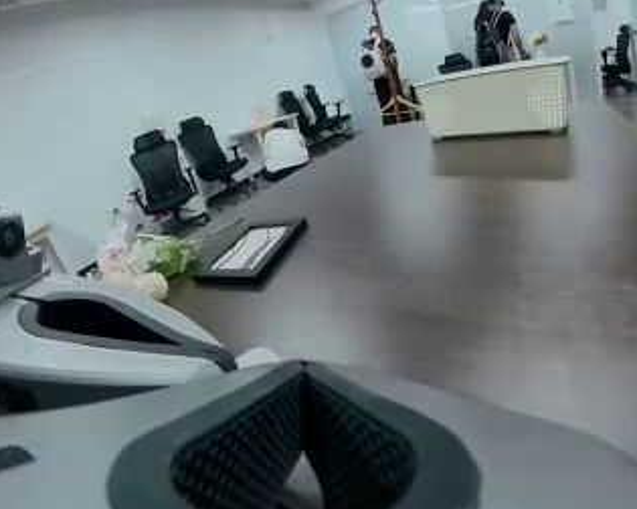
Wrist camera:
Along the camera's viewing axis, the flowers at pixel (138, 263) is 0.38 m out.
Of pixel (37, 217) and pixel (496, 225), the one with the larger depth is pixel (37, 217).
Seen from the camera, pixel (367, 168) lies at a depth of 0.64 m.
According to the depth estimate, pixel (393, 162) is 0.64 m from the camera.
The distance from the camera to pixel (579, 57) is 2.79 m.
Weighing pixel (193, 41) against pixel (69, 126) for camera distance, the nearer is pixel (69, 126).
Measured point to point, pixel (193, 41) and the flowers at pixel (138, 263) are 4.35 m apart.
